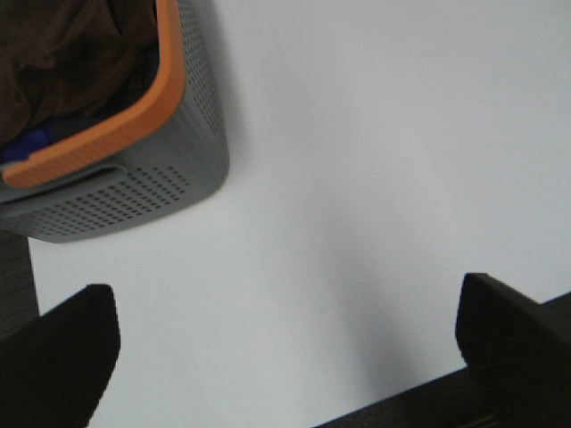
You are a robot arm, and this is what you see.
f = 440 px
Give the two-axis move, ignoring depth, that centers the gripper on the towel seen at (62,53). Reply in plain English.
Answer:
The horizontal and vertical correction to target the towel seen at (62,53) is 20.2cm left and 4.8cm up.
I need to center on the grey basket seen at (133,196). Shift left or right? Reply in plain English.
Answer:
Relative to the end effector, the grey basket seen at (133,196) falls on the left.
Robot self-check: advance 20cm in gripper direction; still short of the grey basket seen at (133,196)?
Answer:
yes
